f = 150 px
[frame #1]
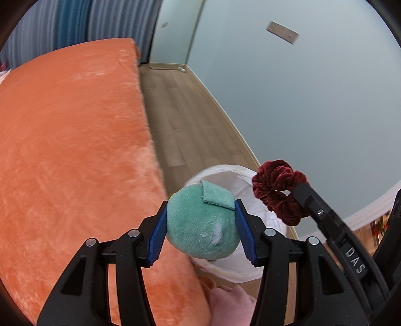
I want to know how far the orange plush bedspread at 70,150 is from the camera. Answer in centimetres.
around 27 centimeters
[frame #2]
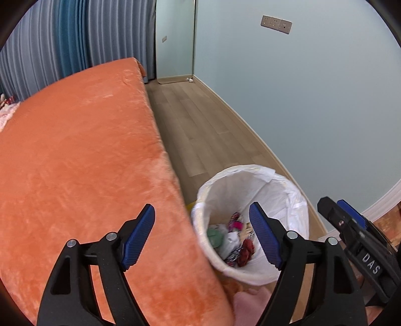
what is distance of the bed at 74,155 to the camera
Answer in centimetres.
around 34 centimeters
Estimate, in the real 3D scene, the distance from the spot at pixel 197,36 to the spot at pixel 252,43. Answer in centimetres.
around 100 centimeters
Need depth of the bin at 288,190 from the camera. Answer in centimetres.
around 32 centimeters
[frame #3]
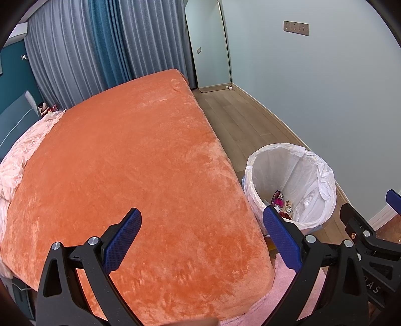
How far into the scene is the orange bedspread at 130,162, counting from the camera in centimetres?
around 47 centimeters
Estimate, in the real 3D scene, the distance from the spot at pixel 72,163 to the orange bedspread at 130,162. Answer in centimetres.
around 35 centimeters
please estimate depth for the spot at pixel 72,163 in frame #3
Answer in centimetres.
around 52 centimeters
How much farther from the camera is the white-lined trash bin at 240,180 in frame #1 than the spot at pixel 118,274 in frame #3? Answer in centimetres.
15 centimeters
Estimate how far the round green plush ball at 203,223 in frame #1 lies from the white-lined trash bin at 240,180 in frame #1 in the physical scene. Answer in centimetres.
around 30 centimeters
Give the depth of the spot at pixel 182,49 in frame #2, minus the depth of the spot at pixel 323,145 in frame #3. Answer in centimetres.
75 centimeters
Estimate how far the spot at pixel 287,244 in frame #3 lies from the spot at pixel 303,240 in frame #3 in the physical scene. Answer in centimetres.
around 1 centimeter
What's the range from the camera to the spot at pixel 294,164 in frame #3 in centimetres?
around 42 centimeters
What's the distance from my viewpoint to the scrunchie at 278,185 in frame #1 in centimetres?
around 15 centimeters
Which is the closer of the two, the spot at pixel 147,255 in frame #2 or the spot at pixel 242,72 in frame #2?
the spot at pixel 147,255 in frame #2
